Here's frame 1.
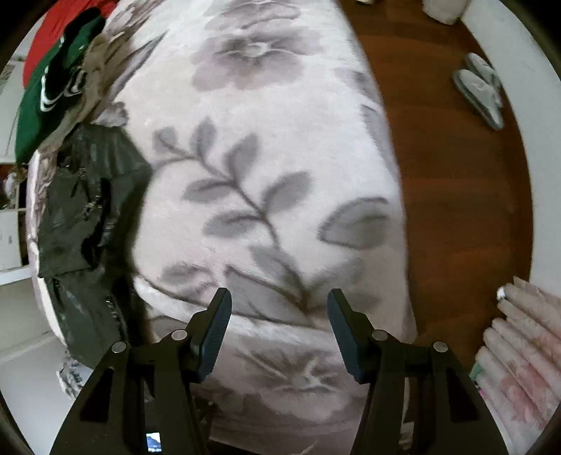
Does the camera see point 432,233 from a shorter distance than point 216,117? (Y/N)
Y
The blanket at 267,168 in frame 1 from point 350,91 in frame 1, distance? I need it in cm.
11.1 cm
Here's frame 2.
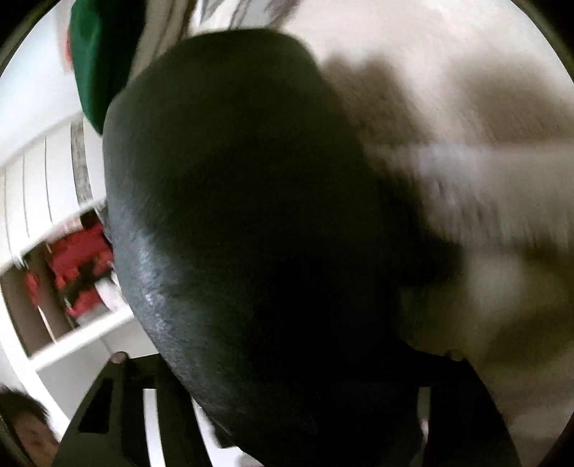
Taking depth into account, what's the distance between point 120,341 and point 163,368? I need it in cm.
286.5 cm
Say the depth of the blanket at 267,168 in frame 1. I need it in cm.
18.2 cm
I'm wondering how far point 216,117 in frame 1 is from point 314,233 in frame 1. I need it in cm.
15.2 cm
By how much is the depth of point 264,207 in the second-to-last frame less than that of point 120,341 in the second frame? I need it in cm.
169.0 cm
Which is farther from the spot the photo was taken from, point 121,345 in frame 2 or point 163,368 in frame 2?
point 121,345 in frame 2
